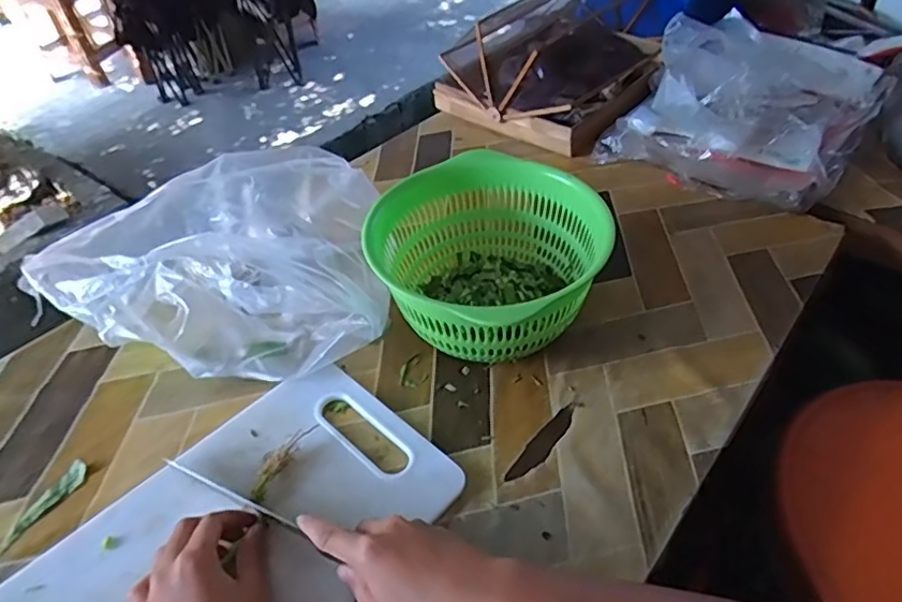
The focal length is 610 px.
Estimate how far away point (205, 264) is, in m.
0.52
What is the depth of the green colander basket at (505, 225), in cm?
58.7
